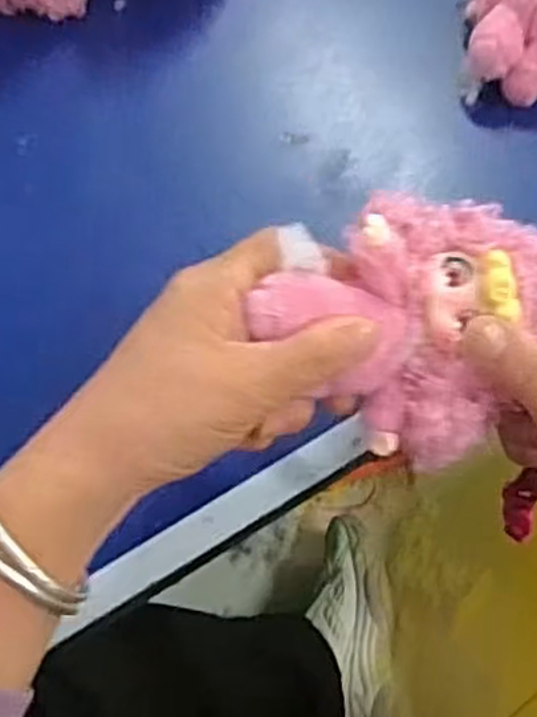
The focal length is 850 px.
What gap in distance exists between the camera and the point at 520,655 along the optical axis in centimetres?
86.9

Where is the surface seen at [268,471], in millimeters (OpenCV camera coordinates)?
(1, 55, 408)

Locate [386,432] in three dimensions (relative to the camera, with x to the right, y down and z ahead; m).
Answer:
(0.049, 0.031, 0.347)

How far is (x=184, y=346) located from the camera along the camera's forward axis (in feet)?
1.063

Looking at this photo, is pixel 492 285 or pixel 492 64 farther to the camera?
pixel 492 64

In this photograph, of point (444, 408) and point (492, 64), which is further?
point (492, 64)

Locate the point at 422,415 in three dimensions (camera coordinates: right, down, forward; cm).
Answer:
(6.3, 2.4, 34.0)

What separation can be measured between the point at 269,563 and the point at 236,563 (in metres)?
0.037

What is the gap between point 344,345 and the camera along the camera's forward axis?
0.336 meters

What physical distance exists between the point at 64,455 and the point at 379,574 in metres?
0.568

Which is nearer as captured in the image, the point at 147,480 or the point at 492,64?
the point at 147,480

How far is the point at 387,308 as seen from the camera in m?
0.345

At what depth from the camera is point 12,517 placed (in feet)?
1.008

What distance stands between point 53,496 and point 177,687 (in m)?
0.423

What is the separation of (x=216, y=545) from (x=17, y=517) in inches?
4.55

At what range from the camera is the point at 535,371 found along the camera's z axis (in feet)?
1.050

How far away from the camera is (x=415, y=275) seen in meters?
0.344

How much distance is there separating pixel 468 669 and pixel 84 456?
675 mm

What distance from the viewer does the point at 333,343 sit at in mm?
335

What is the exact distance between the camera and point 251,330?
13.24 inches

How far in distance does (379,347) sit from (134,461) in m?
0.107
